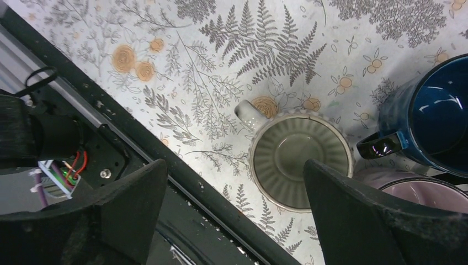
**Question:** To push the ribbed grey-white ceramic mug at 296,137 toward the gripper, which side of it should your hand go on, left or right, as seen from the camera?
**Answer:** right

**Question:** If the ribbed grey-white ceramic mug at 296,137 were moved to exactly where the mauve mug at 420,189 is, would it look smaller in the photo?
**Answer:** no

**Question:** Looking from the camera, where would a wedge on the ribbed grey-white ceramic mug at 296,137 stop it from drifting sideways into the mauve mug at 420,189, left or right?
**Answer:** right

**Question:** Starting from the centre of the picture, which direction leads away from the navy mug at 423,115, left or right?
**Answer:** left

